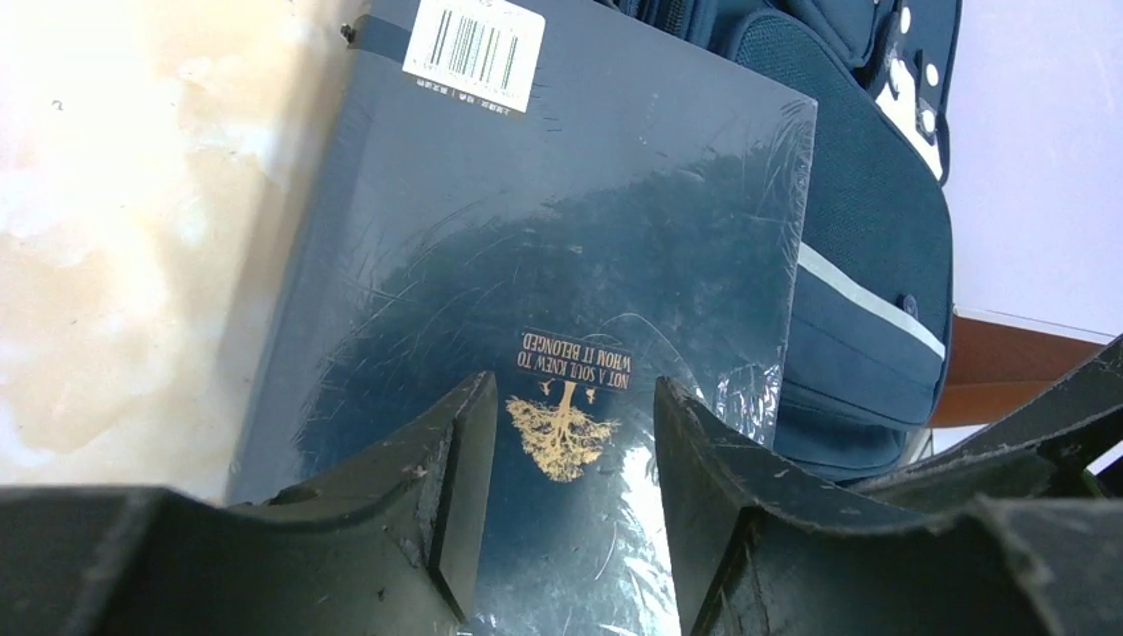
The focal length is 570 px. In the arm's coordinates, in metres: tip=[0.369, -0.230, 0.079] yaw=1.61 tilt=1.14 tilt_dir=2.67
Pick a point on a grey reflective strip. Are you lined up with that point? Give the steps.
Grey reflective strip: at (820, 268)
Going straight down, the gripper lands at: (535, 389)
Gap right in the picture ≈ 0.150 m
Gap up in the picture ≈ 0.046 m
Picture right, in the arm's axes = (cos(yaw), sin(yaw)) = (cos(1.61), sin(1.61)) = (-0.039, 0.999)
Picture up, in the arm's axes = (-sin(yaw), cos(yaw)) = (-0.999, -0.039)
Move = gap right × picture right + gap up × picture up = 0.150 × (-0.039, 0.999) + 0.046 × (-0.999, -0.039) = (-0.052, 0.148) m
New position = tip + move = (0.369, -0.230) + (-0.052, 0.148) = (0.317, -0.082) m
Distance to move = √((-0.052)² + 0.148²) = 0.157 m
Lined up (within 0.02 m)? 0.157 ≥ 0.02, so no
